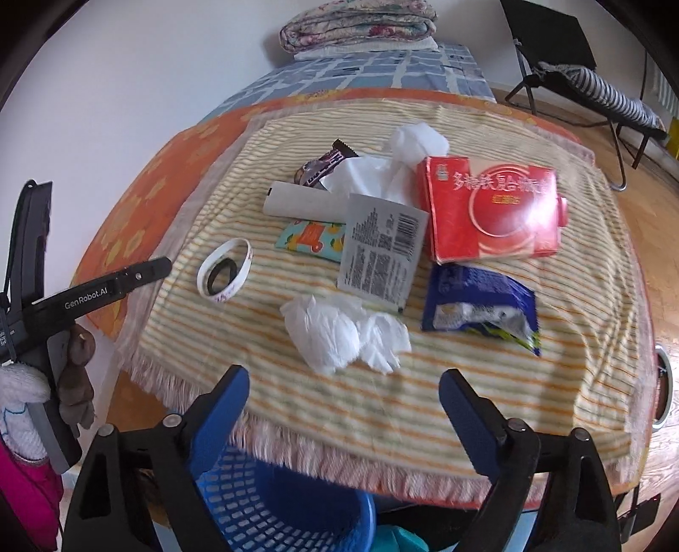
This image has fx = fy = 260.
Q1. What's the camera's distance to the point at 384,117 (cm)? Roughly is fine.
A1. around 33 centimeters

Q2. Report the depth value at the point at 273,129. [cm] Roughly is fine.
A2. around 38 centimeters

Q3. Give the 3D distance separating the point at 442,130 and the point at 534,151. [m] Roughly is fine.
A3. around 0.14 meters

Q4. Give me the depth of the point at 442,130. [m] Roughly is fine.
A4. around 0.30 meters

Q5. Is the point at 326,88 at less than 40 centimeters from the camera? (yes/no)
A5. no

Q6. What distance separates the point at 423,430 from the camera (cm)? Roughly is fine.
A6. around 16 centimeters

